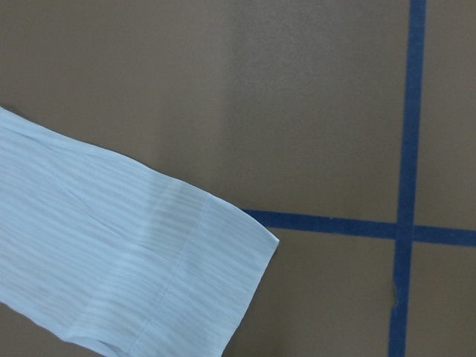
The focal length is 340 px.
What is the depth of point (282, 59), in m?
0.221
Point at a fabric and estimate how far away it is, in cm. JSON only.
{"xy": [124, 259], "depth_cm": 21.9}
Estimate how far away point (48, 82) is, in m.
0.232
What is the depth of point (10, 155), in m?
0.229
